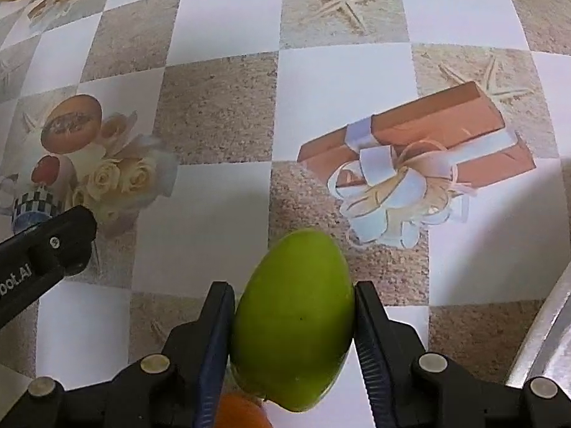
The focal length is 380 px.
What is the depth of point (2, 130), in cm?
22.4
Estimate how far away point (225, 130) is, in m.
0.181
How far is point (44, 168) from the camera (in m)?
0.202
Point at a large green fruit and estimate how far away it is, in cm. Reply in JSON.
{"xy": [291, 330], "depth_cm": 10.0}
